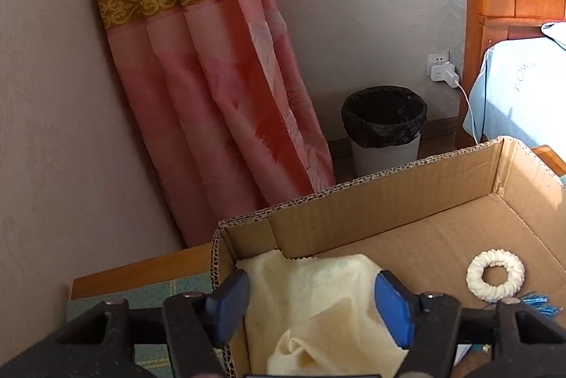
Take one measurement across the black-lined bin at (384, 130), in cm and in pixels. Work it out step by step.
Actual span ≈ 23.2 cm
Edges: (348, 136), (426, 117)
Span in pixels = √((426 - 348)² + (136 - 117)²) = 80 px
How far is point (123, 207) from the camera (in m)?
0.50
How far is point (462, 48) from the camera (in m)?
1.10
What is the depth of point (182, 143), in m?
0.63
